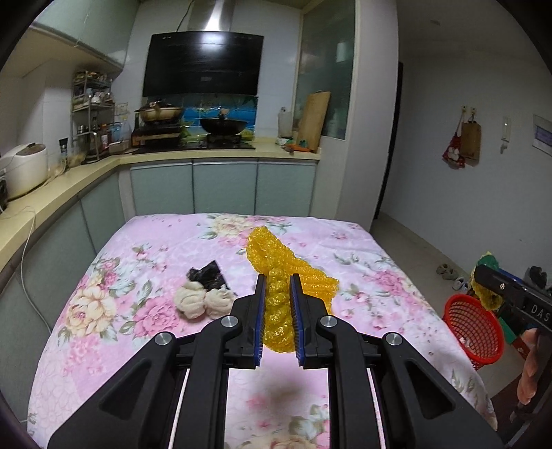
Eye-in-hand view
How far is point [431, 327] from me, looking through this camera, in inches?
10.0 inches
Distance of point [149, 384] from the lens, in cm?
4.1 centimetres
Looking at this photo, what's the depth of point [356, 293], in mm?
339 millimetres
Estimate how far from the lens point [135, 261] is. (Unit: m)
0.335 metres
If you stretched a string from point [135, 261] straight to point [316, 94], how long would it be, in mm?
1351 millimetres
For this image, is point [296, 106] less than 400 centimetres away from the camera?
yes
